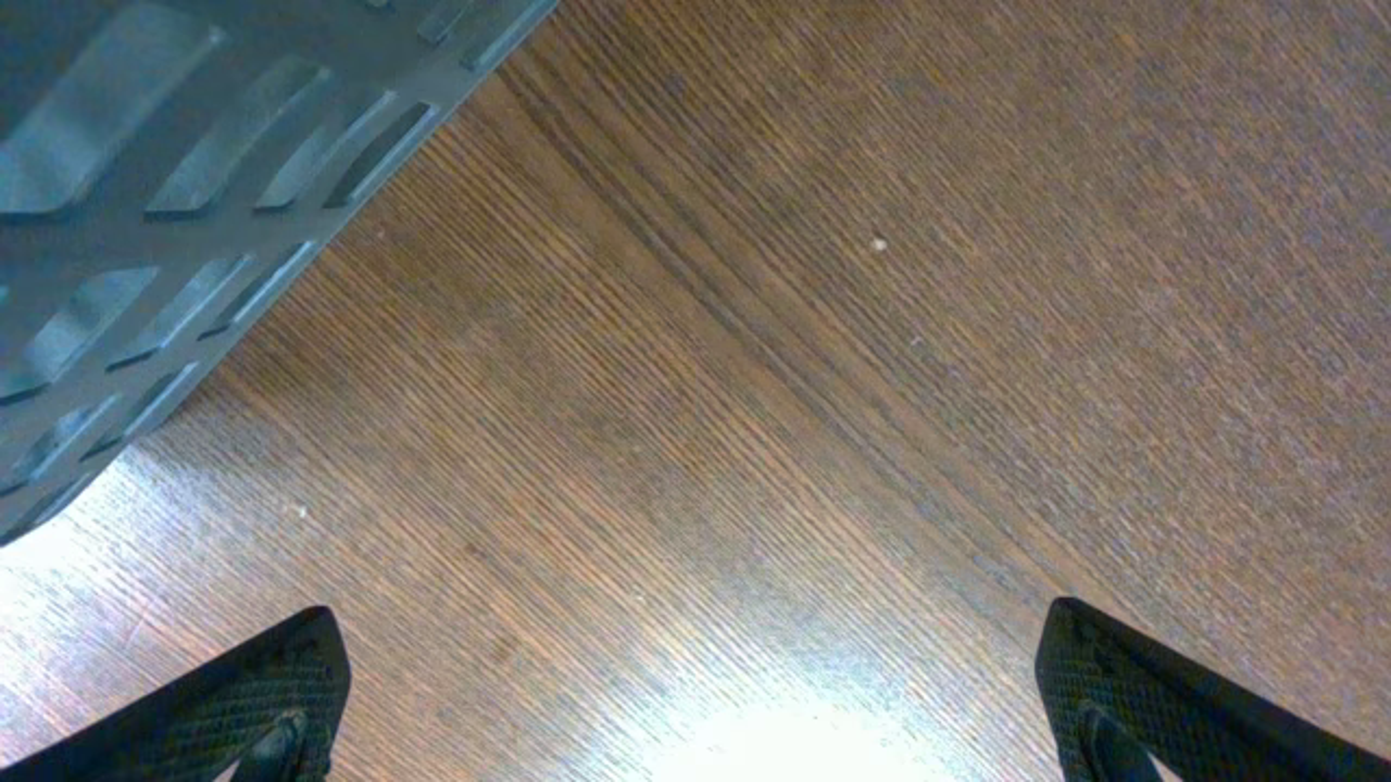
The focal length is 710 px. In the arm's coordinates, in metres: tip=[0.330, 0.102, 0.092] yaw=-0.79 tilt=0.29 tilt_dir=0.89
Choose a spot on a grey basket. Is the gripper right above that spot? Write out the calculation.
Grey basket: at (264, 79)
Spot straight below the gripper: (705, 453)
Error right in the picture ≈ -0.053 m
Error up in the picture ≈ 0.073 m
Picture right, in the arm's axes = (cos(yaw), sin(yaw)) = (cos(-0.79), sin(-0.79)) = (0.704, -0.710)
Picture up, in the arm's axes = (-sin(yaw), cos(yaw)) = (0.710, 0.704)
Move = error right × picture right + error up × picture up = -0.053 × (0.704, -0.710) + 0.073 × (0.710, 0.704) = (0.015, 0.089) m
New position = tip + move = (0.330, 0.102) + (0.015, 0.089) = (0.345, 0.191) m
Distance to move = √(0.015² + 0.089²) = 0.090 m
Lined up (within 0.02 m)? 0.090 ≥ 0.02, so no
